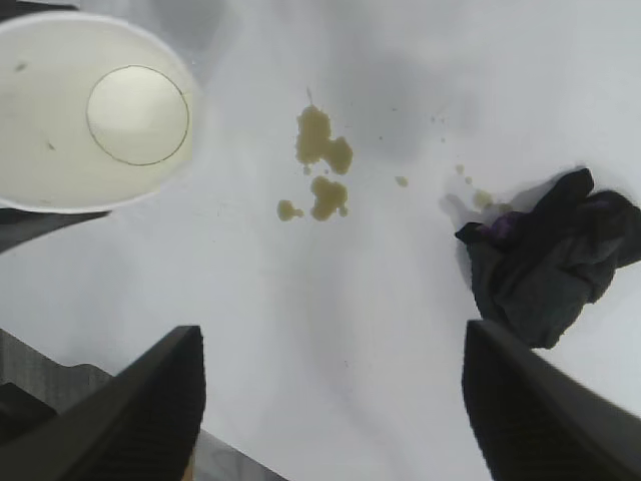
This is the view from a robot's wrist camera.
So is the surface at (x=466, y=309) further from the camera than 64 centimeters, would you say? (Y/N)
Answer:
N.
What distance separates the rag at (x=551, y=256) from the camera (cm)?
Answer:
25.9 centimeters.
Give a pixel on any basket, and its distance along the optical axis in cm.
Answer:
I can't spot any basket.
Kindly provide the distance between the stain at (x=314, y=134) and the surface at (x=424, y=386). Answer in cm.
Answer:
18.7 centimeters.
